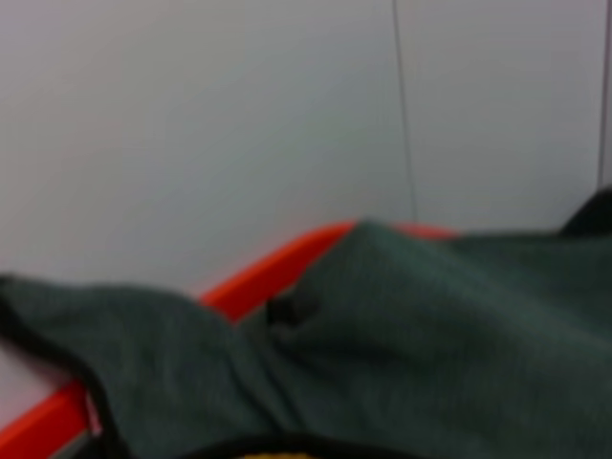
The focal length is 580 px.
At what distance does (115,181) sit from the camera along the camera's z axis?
0.934 ft

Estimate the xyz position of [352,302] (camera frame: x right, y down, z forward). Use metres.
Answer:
(0.024, 0.032, 0.261)

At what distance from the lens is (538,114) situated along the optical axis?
586mm

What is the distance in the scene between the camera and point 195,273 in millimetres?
330

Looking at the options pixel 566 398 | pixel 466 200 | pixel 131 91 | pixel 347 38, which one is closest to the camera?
pixel 566 398

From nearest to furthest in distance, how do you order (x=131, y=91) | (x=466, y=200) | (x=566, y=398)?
(x=566, y=398)
(x=131, y=91)
(x=466, y=200)

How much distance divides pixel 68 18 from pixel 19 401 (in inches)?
6.84

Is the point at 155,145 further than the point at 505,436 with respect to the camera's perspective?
Yes

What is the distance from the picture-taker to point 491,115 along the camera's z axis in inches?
20.84

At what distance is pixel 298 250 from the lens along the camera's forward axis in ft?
1.21

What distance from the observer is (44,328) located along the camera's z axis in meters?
0.26

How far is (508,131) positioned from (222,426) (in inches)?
16.28

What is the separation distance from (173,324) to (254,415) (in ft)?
0.19

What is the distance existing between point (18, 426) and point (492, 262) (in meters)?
0.24

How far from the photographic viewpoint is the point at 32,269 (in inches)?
10.45

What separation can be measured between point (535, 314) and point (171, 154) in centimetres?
19.0

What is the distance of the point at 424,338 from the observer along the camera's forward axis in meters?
0.24

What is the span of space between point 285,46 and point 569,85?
15.83 inches

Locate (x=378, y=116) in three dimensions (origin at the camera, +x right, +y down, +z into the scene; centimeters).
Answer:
(5.6, -8.2, 41.4)

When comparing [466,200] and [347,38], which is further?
[466,200]

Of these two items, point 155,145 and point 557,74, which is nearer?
point 155,145

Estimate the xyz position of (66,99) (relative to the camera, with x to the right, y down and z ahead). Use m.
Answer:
(-0.103, -0.059, 0.261)

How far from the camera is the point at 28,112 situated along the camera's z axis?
9.87 inches
